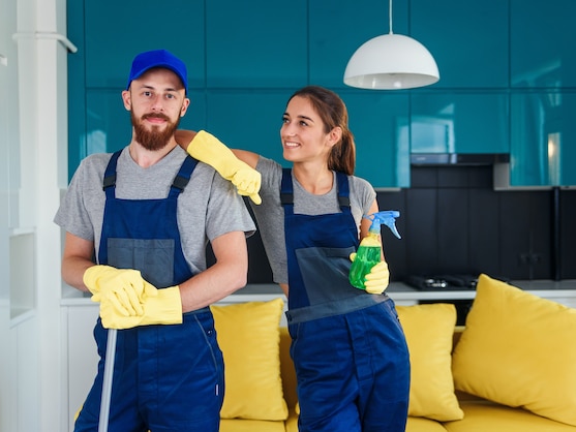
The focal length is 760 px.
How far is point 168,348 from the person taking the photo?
6.15ft

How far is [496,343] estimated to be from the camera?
3073 millimetres

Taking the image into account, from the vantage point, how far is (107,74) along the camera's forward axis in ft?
13.1

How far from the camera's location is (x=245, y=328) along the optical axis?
3120 millimetres

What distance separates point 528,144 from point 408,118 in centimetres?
67

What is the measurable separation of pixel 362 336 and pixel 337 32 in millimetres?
2266

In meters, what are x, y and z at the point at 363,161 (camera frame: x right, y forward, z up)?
(0.40, 4.08, 0.29)

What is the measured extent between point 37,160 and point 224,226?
2.05 m

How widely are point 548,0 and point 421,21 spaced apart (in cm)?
71

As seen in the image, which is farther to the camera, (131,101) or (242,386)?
(242,386)

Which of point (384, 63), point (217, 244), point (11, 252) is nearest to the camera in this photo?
point (217, 244)

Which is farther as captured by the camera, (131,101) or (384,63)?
(384,63)

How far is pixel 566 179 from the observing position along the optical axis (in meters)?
4.14

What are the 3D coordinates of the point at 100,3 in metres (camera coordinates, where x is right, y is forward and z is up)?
(-0.97, 3.97, 1.11)

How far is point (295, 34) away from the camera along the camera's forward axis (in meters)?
4.05

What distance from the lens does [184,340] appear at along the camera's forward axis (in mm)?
1892

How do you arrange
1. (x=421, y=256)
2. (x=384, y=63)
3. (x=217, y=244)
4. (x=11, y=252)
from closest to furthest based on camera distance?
1. (x=217, y=244)
2. (x=384, y=63)
3. (x=11, y=252)
4. (x=421, y=256)

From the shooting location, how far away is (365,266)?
2187 mm

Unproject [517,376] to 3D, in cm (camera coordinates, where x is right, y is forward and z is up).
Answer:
(90, 298, -63)

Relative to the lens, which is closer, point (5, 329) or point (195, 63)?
point (5, 329)

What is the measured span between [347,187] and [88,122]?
6.76 feet

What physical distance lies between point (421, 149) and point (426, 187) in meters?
0.45

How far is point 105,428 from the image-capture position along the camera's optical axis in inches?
69.9
